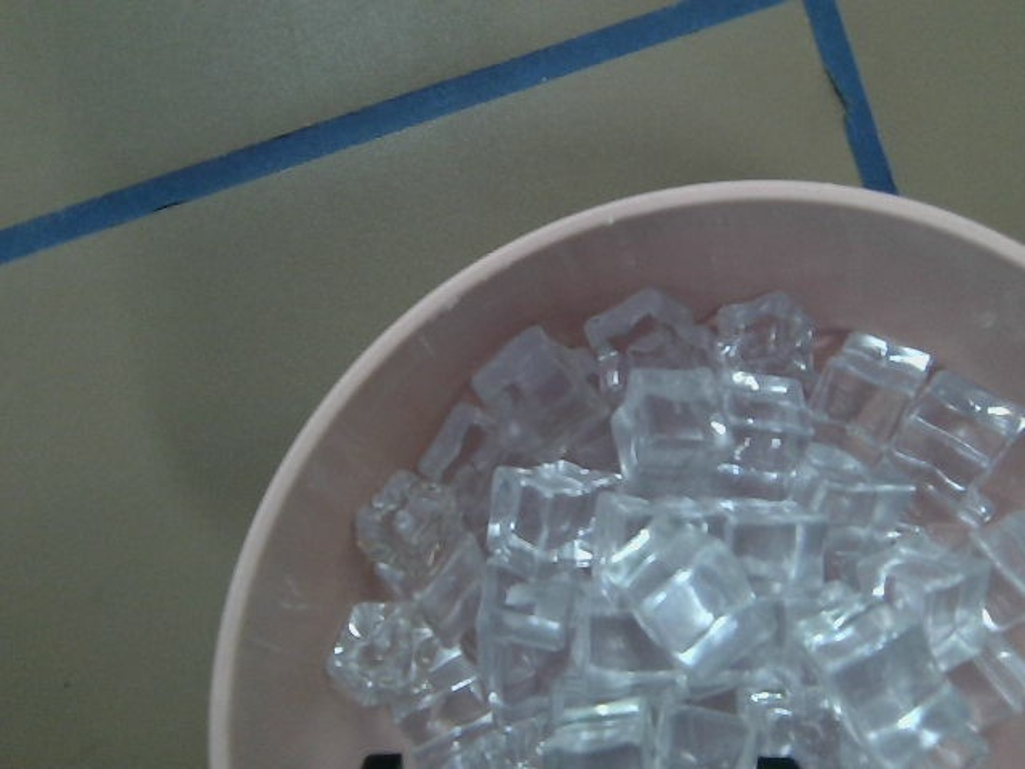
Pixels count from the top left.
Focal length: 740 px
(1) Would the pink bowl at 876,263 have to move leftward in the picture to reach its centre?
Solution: yes
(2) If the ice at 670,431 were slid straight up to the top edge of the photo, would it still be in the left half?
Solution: no
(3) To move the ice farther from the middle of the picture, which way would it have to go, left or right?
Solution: right
